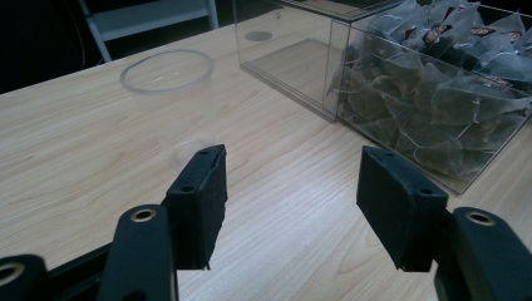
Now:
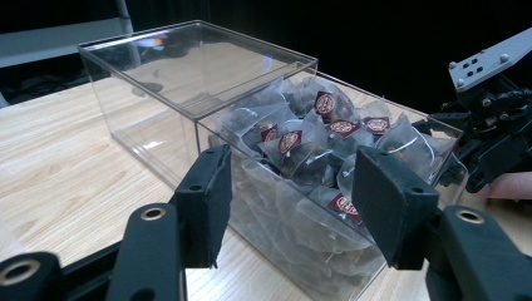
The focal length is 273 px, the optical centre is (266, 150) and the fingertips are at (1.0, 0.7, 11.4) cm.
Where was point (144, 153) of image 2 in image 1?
[272, 78]
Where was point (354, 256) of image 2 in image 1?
[490, 126]
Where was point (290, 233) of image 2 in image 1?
[424, 117]
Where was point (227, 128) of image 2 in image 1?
[375, 29]
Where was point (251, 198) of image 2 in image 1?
[386, 92]
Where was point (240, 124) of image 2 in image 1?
[386, 26]
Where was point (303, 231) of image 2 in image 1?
[441, 108]
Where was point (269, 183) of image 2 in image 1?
[414, 69]
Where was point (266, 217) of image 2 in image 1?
[399, 108]
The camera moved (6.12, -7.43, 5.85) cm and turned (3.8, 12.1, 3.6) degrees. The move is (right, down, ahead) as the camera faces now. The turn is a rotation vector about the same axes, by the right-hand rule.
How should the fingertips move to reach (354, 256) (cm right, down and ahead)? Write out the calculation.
Same point in image 1: (490, 126)
Lens distortion: small
Corrected for the turn = (490, 126) rotated by (-3.8, -12.1, -3.6) degrees = (405, 136)
Parallax in y = 136 − 256 = -120 px
Pixels from centre = 136 − 150 = -14 px
Depth = (focal length × move down − pixels from centre × move ahead) / parallax = (273 × (-7.43) − (-14) × 5.85) / (-120) = (-2028.39 − (-81.9)) / (-120) = -1946.49 / (-120) = 16.2 cm
Right of the camera = (x − centre x) × depth / focal length = (354 − 266) × 16.2 / 273 = 5.2 cm
Down from the camera = (y − centre y) × depth / focal length = (256 − 150) × 16.2 / 273 = 6.3 cm
From the fingertips = (right, down, depth) − fingertips = (5.2, 6.3, 16.2) − (1.0, 0.7, 11.4) = (4.2, 5.6, 4.8) cm
Between the fingers? no
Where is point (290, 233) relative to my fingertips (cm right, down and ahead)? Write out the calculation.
Same point in image 1: (424, 117)
Lens distortion: small
Corrected for the turn = (424, 117) rotated by (-3.8, -12.1, -3.6) degrees = (352, 130)
Parallax in y = 130 − 233 = -103 px
Pixels from centre = 130 − 150 = -20 px
Depth = (focal length × move down − pixels from centre × move ahead) / parallax = (273 × (-7.43) − (-20) × 5.85) / (-103) = (-2028.39 − (-117)) / (-103) = -1911.39 / (-103) = 18.6 cm
Right of the camera = (x − centre x) × depth / focal length = (290 − 266) × 18.6 / 273 = 1.6 cm
Down from the camera = (y − centre y) × depth / focal length = (233 − 150) × 18.6 / 273 = 5.7 cm
From the fingertips = (right, down, depth) − fingertips = (1.6, 5.7, 18.6) − (1.0, 0.7, 11.4) = (0.6, 5.0, 7.2) cm
Between the fingers? no
